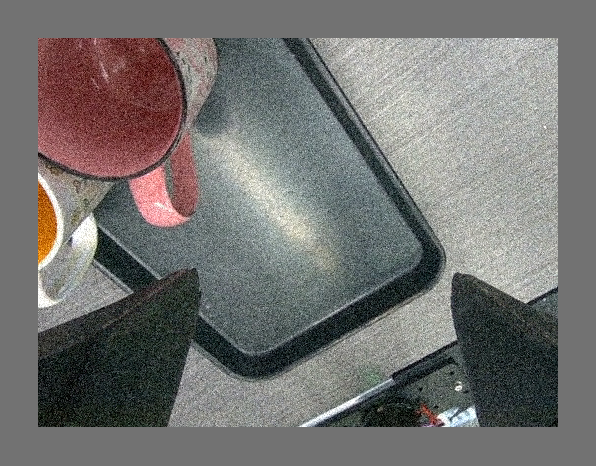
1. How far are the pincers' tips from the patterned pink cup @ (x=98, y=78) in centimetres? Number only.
24
